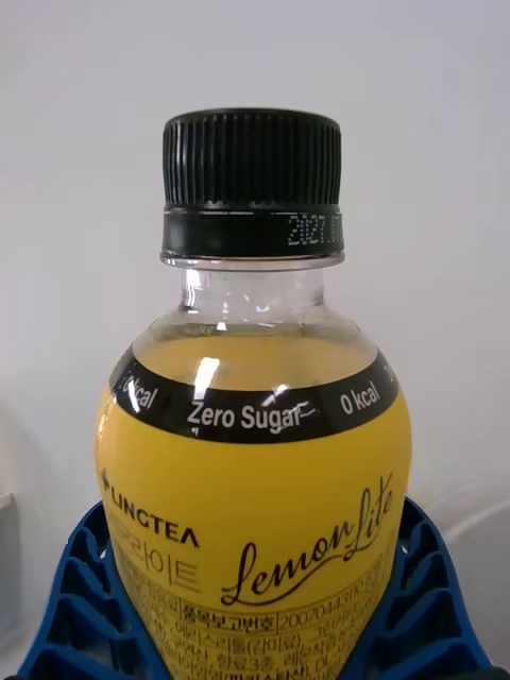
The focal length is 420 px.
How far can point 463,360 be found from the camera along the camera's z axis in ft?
0.993

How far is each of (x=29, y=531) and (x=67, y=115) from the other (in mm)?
705

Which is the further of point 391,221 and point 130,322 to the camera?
point 130,322

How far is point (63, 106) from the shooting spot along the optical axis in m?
0.483

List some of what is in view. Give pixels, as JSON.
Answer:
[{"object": "bottle", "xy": [255, 500]}]

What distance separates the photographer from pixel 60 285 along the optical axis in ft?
1.803

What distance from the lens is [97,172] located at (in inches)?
18.56

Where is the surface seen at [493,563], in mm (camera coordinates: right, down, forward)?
(155, 144, 267)

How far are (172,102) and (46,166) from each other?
21.8cm

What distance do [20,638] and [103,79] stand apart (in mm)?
935

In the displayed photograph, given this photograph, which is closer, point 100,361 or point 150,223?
point 150,223

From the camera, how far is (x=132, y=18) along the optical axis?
40.6cm

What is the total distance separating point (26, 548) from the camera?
786 mm

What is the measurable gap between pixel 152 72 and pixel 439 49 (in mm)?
268

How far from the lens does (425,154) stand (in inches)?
11.42

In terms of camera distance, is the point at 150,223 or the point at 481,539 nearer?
the point at 481,539

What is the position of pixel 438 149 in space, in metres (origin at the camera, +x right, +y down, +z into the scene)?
(0.127, -0.132, 0.285)

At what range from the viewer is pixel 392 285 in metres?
0.319
